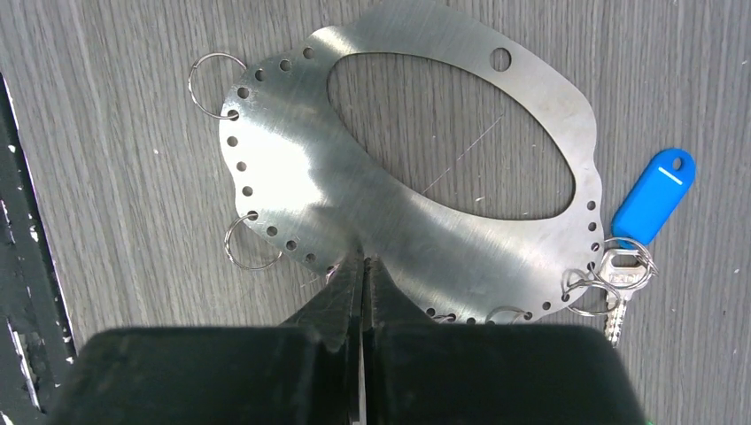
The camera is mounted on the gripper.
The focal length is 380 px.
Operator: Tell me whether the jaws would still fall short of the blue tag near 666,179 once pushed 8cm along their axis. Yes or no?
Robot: No.
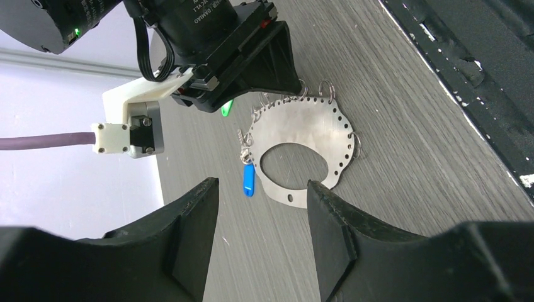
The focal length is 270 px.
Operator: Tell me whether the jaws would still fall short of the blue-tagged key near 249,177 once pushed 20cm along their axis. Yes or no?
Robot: No.
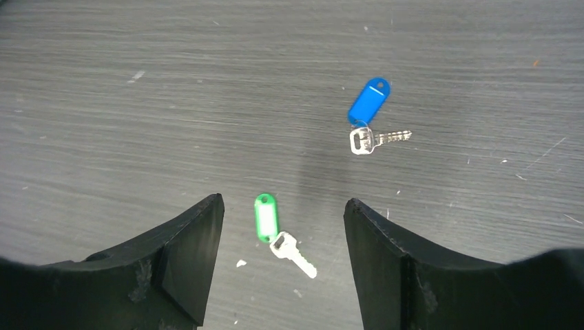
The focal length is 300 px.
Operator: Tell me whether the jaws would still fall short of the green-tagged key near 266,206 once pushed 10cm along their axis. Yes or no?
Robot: No.
